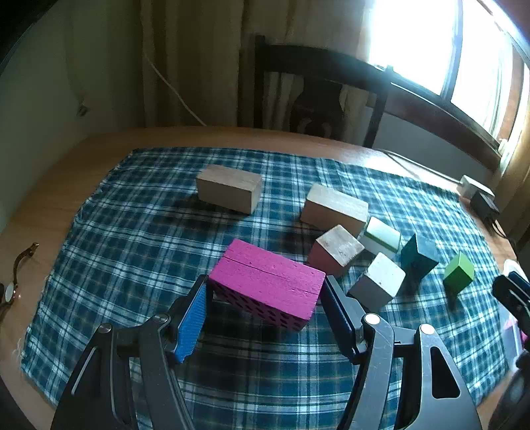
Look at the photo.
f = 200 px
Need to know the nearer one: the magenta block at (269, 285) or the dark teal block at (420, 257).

I'd say the magenta block.

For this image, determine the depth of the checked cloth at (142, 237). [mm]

Around 167 millimetres.

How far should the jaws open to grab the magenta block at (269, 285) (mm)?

Looks like 37 millimetres.

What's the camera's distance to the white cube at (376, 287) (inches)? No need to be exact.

Close to 5 inches.

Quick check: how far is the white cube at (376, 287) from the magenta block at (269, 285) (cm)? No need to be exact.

roughly 8 centimetres

